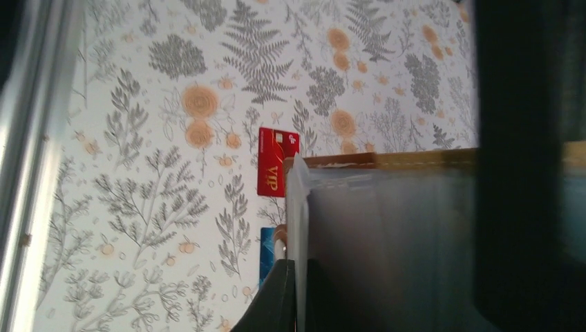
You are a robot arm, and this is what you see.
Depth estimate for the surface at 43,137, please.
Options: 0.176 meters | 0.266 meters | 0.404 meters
0.266 meters

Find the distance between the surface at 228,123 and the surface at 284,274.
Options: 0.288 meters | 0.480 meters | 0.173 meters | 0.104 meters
0.288 meters

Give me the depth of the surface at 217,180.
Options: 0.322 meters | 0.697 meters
0.322 meters

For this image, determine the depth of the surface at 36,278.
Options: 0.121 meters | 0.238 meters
0.238 meters

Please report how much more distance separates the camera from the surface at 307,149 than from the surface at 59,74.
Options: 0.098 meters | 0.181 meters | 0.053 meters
0.098 meters

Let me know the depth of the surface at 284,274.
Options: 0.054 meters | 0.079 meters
0.079 meters

